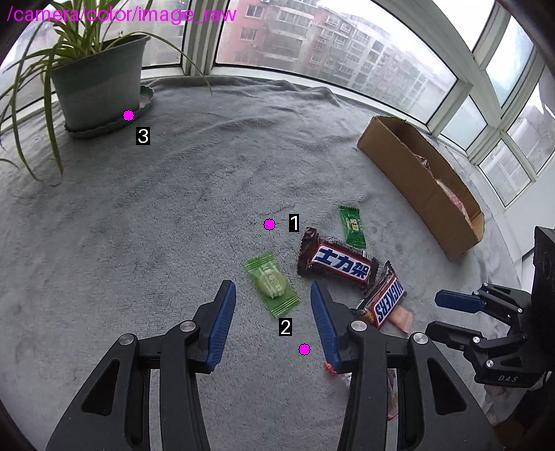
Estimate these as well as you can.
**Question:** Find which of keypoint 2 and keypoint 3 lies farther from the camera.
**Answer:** keypoint 3

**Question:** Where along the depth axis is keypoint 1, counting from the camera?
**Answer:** 18.7 cm

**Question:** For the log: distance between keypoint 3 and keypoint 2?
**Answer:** 33.1 cm

